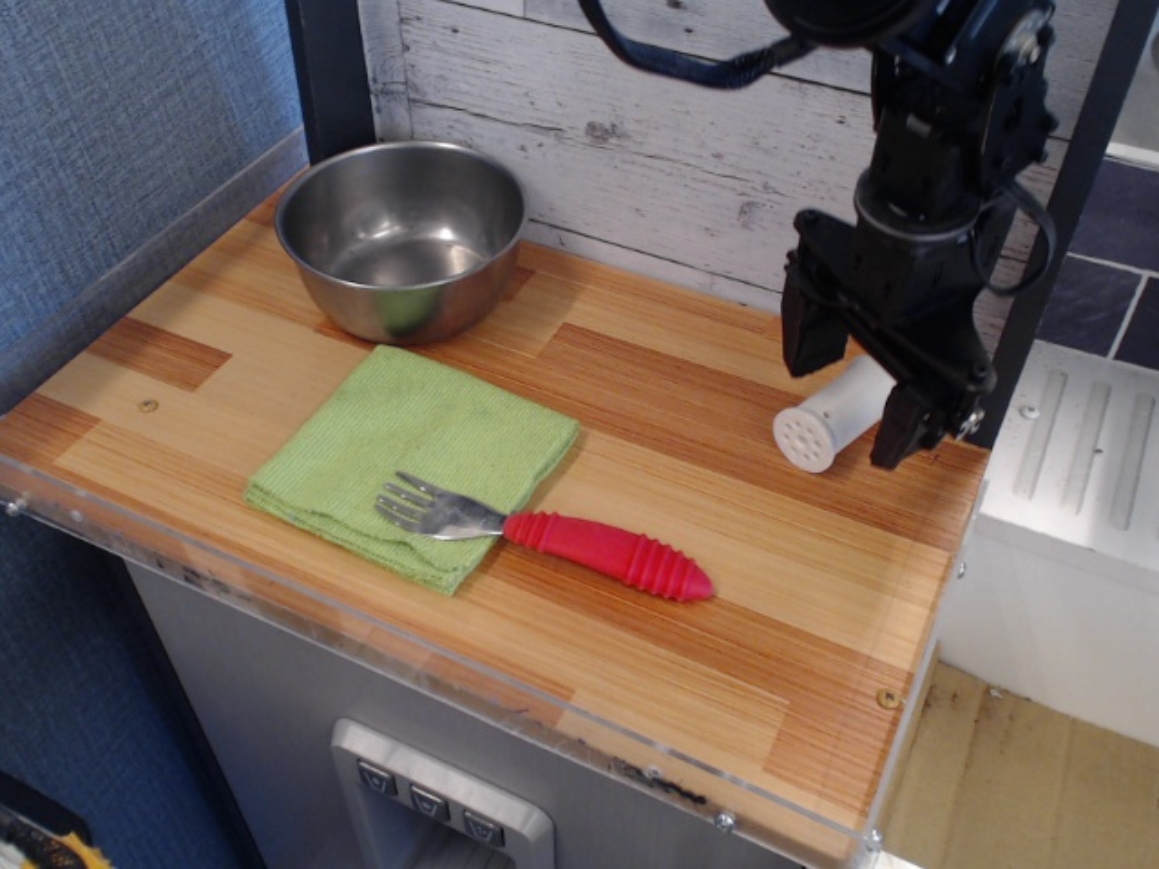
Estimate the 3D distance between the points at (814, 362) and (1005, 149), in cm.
14.4
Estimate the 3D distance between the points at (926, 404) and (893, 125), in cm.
9.9
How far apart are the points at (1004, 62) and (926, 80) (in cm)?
4.7
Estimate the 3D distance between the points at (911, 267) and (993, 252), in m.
0.041
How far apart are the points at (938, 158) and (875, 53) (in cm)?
3.6
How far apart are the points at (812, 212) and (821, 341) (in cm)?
5.5
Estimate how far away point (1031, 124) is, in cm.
32.9
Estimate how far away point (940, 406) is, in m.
0.387
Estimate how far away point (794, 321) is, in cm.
43.4
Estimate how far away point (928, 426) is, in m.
0.394
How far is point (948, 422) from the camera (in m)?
0.388
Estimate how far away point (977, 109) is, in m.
0.330
